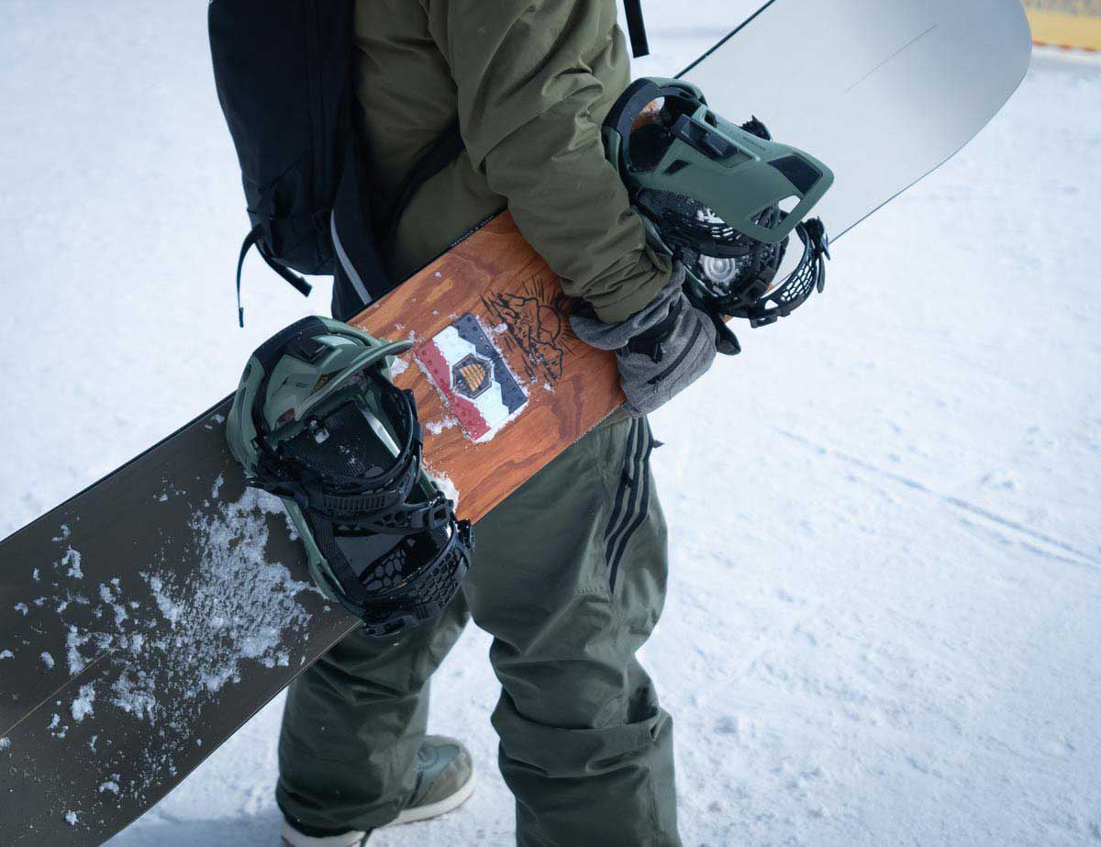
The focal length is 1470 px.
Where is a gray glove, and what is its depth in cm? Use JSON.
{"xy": [655, 346], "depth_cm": 145.7}
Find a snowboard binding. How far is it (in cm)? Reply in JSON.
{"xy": [349, 472], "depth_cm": 136.3}
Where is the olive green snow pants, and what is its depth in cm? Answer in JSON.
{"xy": [540, 658], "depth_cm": 150.6}
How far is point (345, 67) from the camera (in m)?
1.39
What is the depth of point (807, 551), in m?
2.13
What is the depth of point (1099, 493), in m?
2.22
